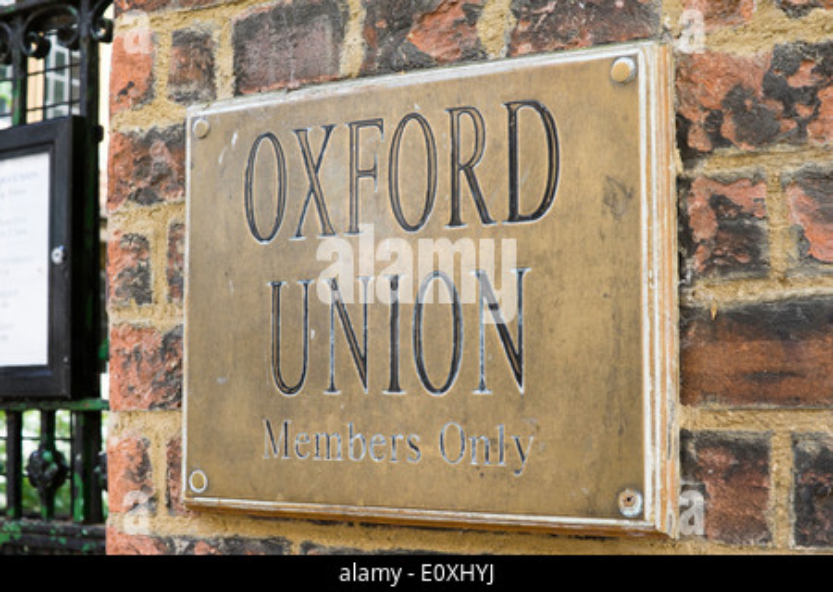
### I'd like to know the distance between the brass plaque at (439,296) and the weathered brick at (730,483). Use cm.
I'd say 20.5 centimetres.

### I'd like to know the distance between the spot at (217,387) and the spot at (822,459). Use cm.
I'd say 39.2 centimetres.

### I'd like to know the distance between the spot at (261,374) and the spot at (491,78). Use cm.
I'd say 24.2 centimetres.

